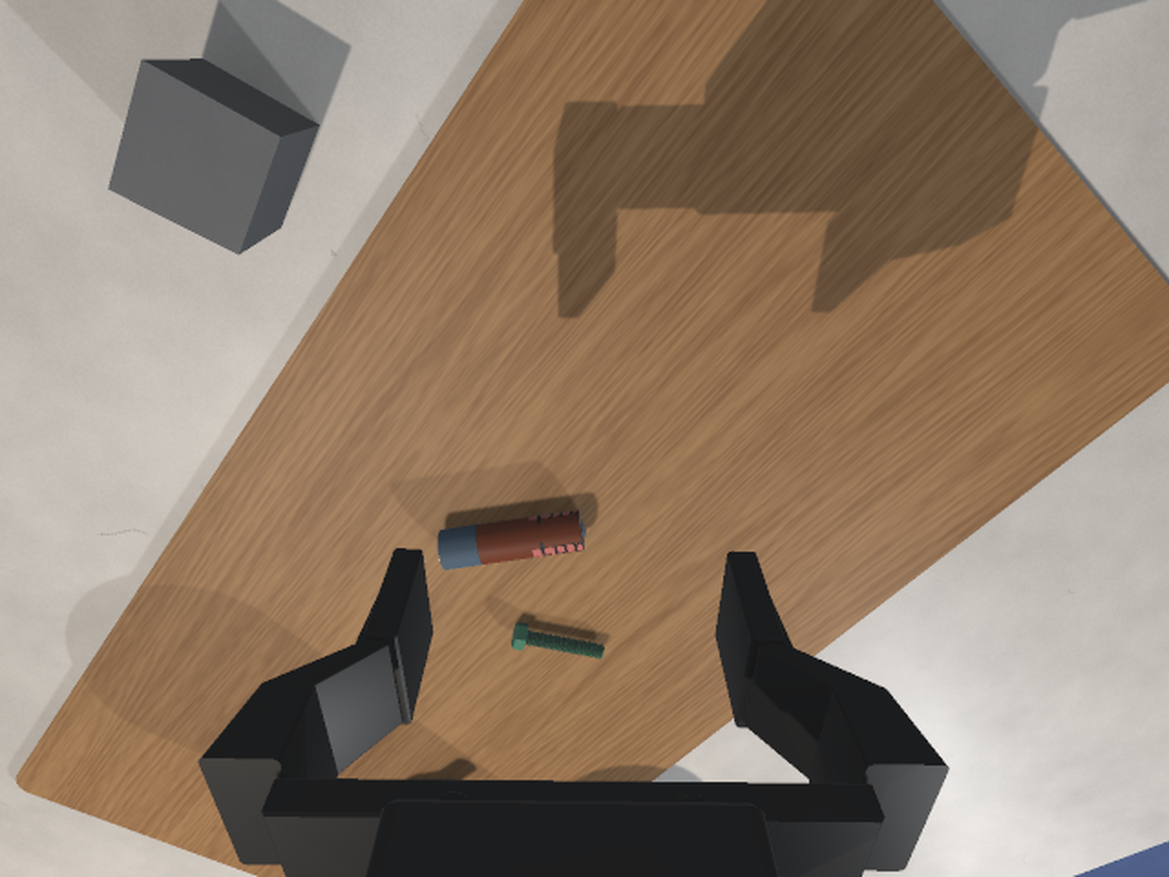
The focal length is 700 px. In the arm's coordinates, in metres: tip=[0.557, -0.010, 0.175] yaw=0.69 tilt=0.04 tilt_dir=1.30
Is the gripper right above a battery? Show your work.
Battery: at (510, 539)
Going straight down, the gripper lands at: (566, 413)
Offset right in the image ≈ -0.019 m
Offset up in the image ≈ -0.042 m
Image right, in the arm's axes = (cos(yaw), sin(yaw)) = (cos(0.69), sin(0.69)) = (0.771, 0.637)
Image up, in the arm's axes = (-sin(yaw), cos(yaw)) = (-0.637, 0.771)
Move = offset right · image right + offset up · image up = -0.019 · (0.771, 0.637) + (-0.042) · (-0.637, 0.771) = (0.012, -0.044) m
Target = tip + move = (0.557, -0.010) + (0.012, -0.044) = (0.569, -0.054) m
Distance to move = √(0.012² + (-0.044)²) = 0.046 m
Lined up (within 0.02 m)? 0.046 ≥ 0.02, so no
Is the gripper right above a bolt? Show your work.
Bolt: at (554, 642)
Going straight down, the gripper lands at: (566, 413)
Offset right in the image ≈ -0.005 m
Offset up in the image ≈ -0.097 m
Image right, in the arm's axes = (cos(yaw), sin(yaw)) = (cos(0.69), sin(0.69)) = (0.771, 0.637)
Image up, in the arm's axes = (-sin(yaw), cos(yaw)) = (-0.637, 0.771)
Move = offset right · image right + offset up · image up = -0.005 · (0.771, 0.637) + (-0.097) · (-0.637, 0.771) = (0.058, -0.078) m
Target = tip + move = (0.557, -0.010) + (0.058, -0.078) = (0.615, -0.088) m
Distance to move = √(0.058² + (-0.078)²) = 0.097 m
Lined up (within 0.02 m)? 0.097 ≥ 0.02, so no
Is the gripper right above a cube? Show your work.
Cube: at (210, 152)
Going straight down, the gripper lands at: (566, 413)
Offset right in the image ≈ -0.083 m
Offset up in the image ≈ 0.083 m
Image right, in the arm's axes = (cos(yaw), sin(yaw)) = (cos(0.69), sin(0.69)) = (0.771, 0.637)
Image up, in the arm's axes = (-sin(yaw), cos(yaw)) = (-0.637, 0.771)
Move = offset right · image right + offset up · image up = -0.083 · (0.771, 0.637) + 0.083 · (-0.637, 0.771) = (-0.117, 0.011) m
Target = tip + move = (0.557, -0.010) + (-0.117, 0.011) = (0.440, 0.001) m
Distance to move = √((-0.117)² + 0.011²) = 0.118 m
Lined up (within 0.02 m)? 0.118 ≥ 0.02, so no
